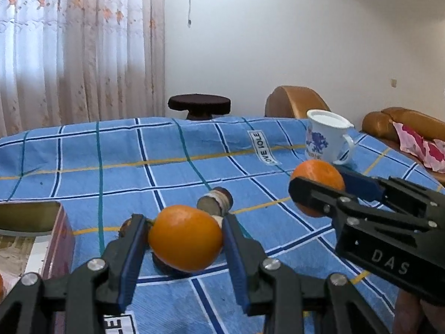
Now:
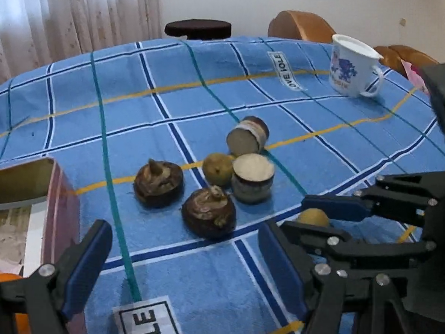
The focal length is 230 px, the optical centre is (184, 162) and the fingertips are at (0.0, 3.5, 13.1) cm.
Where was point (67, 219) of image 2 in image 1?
[64, 250]
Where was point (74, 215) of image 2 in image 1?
[69, 248]
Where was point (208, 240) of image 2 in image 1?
[171, 277]
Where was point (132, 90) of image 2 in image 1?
[128, 160]
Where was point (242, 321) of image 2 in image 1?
out of view
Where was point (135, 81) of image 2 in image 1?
[131, 153]
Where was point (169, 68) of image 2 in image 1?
[161, 144]
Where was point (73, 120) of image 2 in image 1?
[76, 178]
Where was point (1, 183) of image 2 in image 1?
[12, 214]
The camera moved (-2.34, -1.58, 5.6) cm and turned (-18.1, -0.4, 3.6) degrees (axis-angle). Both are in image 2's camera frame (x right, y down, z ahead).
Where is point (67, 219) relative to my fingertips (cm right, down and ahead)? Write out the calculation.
Same point in image 1: (64, 250)
Lens distortion: too large to triangulate
Estimated depth ≈ 14.7 cm
Right of the camera ≈ -8.4 cm
Down from the camera ≈ 4.1 cm
Offset = (right, down, depth) − fingertips = (-8.4, 4.1, 14.7) − (0.0, 3.5, 13.1) = (-8.4, 0.6, 1.6) cm
If I closed now, would that point be between the fingertips? no
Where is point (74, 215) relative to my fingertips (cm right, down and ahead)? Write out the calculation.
Same point in image 1: (69, 248)
Lens distortion: too large to triangulate
Estimated depth ≈ 16.3 cm
Right of the camera ≈ -8.6 cm
Down from the camera ≈ 4.1 cm
Offset = (right, down, depth) − fingertips = (-8.6, 4.1, 16.3) − (0.0, 3.5, 13.1) = (-8.6, 0.6, 3.2) cm
If I closed now, would that point be between the fingertips? no
